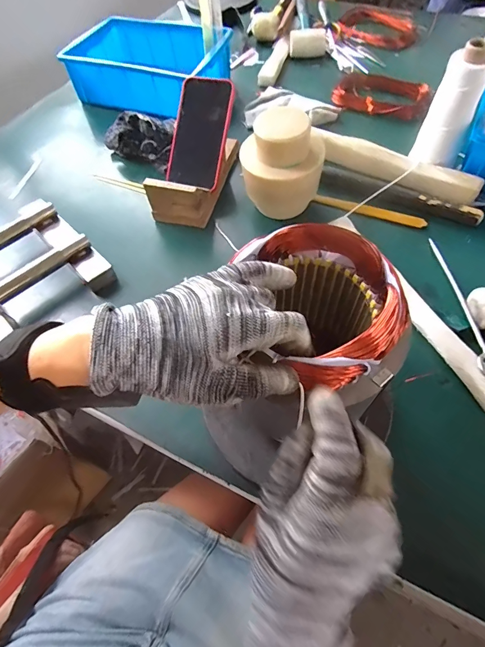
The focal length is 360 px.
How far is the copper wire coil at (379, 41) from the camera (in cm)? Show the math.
Opposite edges: (339, 18), (417, 39)
Actual size ≈ 18.4 cm
Size in the image = sqrt((417 - 339)^2 + (39 - 18)^2) = 81 px
Depth = focal length * actual size / size in the image = 360 * 18.4 / 81 = 81.8 cm
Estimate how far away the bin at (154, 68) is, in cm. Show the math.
Opposite edges: (56, 56), (228, 78)
Actual size ≈ 34.5 cm
Size in the image = sqrt((228 - 56)^2 + (78 - 56)^2) = 173 px
Depth = focal length * actual size / size in the image = 360 * 34.5 / 173 = 71.8 cm
